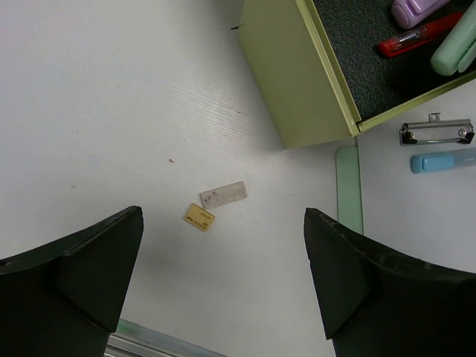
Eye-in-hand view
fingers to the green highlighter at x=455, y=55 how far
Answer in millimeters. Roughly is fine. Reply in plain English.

Something like 175 millimeters.

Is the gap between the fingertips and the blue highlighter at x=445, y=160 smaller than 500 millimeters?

yes

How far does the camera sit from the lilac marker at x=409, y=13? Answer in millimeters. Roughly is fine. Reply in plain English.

I'd estimate 208 millimeters.

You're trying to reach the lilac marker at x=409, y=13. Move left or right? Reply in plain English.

right

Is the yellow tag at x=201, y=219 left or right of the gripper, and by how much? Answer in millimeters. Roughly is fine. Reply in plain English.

Maybe 33 millimeters left.

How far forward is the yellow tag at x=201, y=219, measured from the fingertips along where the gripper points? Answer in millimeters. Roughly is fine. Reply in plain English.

Roughly 107 millimeters.

